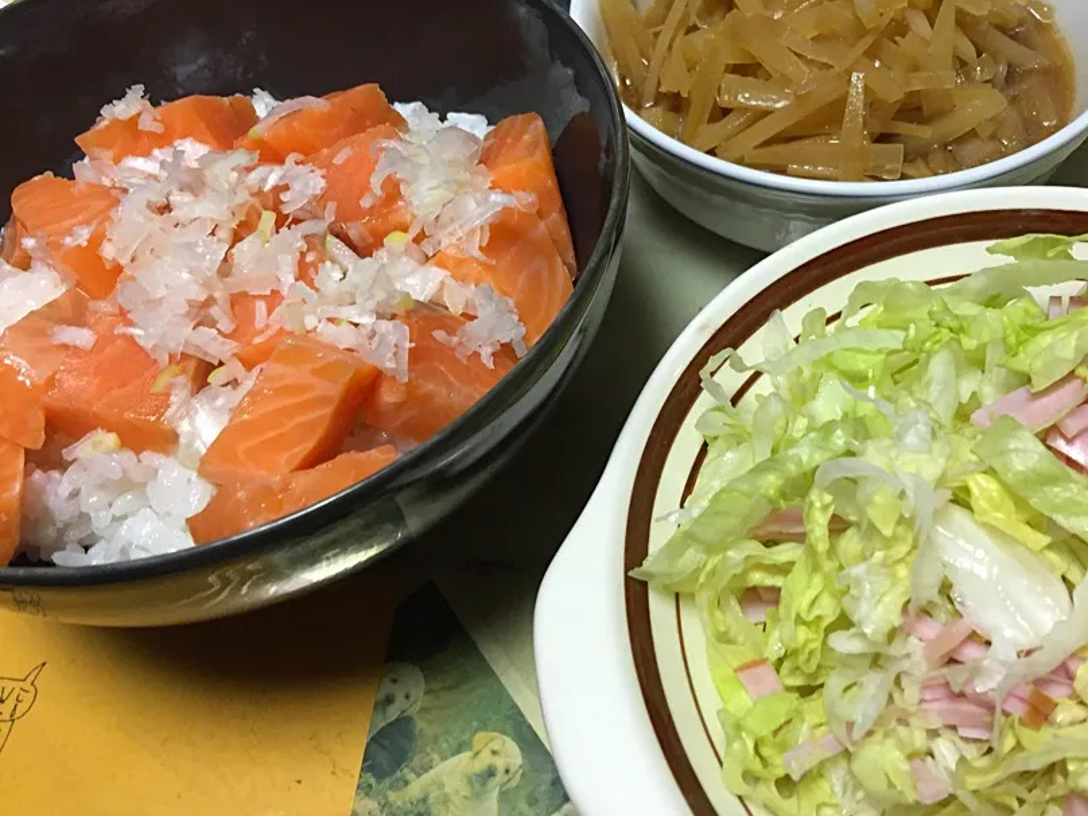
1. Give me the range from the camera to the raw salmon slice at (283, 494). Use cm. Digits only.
31.6
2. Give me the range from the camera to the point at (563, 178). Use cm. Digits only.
40.0
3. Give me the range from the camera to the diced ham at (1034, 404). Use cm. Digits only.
32.1
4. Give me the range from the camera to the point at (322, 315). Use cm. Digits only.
36.2
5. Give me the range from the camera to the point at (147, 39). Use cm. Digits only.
42.2
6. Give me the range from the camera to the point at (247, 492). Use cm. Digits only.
31.8
